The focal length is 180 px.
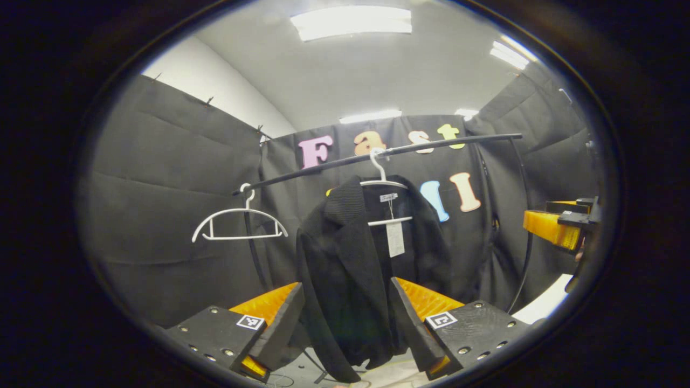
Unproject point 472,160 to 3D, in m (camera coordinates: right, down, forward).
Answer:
(0.889, -0.279, 0.927)

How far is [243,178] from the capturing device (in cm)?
106.9

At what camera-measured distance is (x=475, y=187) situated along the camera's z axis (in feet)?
2.85

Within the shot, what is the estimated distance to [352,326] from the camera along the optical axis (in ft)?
0.84

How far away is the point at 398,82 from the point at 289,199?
7.727 feet

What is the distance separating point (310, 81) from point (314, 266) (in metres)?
2.57

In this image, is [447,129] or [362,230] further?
[447,129]

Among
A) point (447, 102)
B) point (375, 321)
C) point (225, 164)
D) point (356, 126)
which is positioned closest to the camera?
point (375, 321)

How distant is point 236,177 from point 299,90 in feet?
6.27

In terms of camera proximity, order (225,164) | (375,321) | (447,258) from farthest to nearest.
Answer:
1. (225,164)
2. (447,258)
3. (375,321)

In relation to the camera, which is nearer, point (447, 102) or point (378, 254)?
point (378, 254)

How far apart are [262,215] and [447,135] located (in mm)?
1526

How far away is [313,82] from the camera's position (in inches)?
74.79

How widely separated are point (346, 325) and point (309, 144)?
130.6 centimetres

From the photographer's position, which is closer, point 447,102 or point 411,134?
point 411,134

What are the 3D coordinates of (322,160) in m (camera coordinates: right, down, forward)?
(-0.158, -0.291, 1.215)

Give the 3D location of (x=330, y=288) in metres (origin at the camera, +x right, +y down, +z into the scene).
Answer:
(-0.023, 0.182, 0.259)

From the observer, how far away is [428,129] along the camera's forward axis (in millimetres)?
1107

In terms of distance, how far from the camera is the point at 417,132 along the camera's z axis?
43.75 inches

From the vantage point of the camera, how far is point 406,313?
82 mm

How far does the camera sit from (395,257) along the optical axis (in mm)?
378

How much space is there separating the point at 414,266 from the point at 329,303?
23.6cm

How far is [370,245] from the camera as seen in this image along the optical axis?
0.27m
